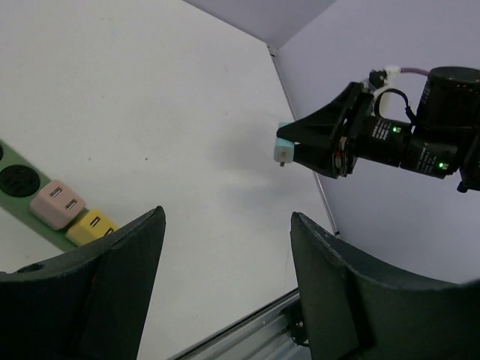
Would pushing the yellow plug toward the gripper mean moving it rightward in the camera's view?
Options: yes | no
yes

If I rotate the picture 90 degrees clockwise, is the gripper above or below the green power strip?
Options: above | below
below

When the green power strip and the yellow plug are slid together sideways, which edge of the green power strip makes contact, right or left?
Options: right | left
right

